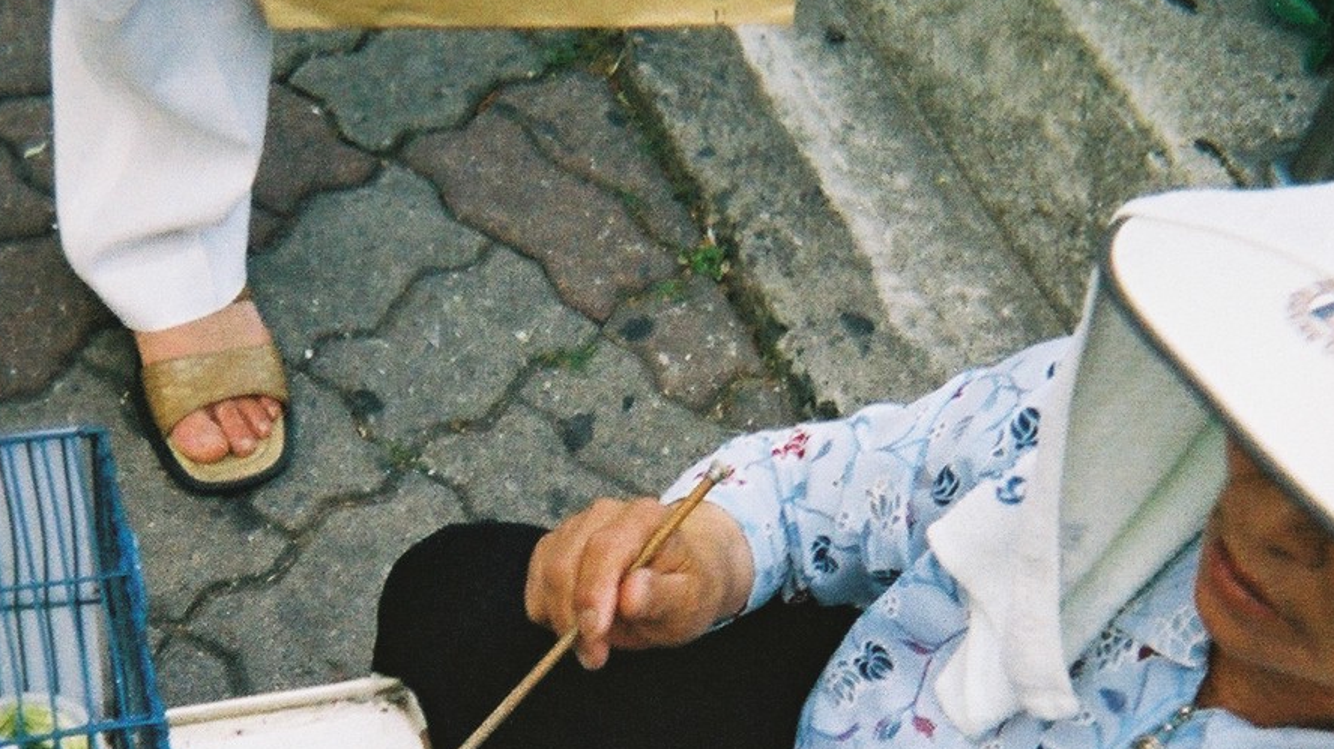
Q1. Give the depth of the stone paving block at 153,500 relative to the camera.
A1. 1.75 m

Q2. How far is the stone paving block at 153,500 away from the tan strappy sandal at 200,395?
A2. 0.08 m

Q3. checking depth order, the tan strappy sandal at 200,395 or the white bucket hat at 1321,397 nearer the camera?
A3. the white bucket hat

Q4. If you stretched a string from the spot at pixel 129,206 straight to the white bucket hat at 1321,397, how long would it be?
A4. 0.98 m

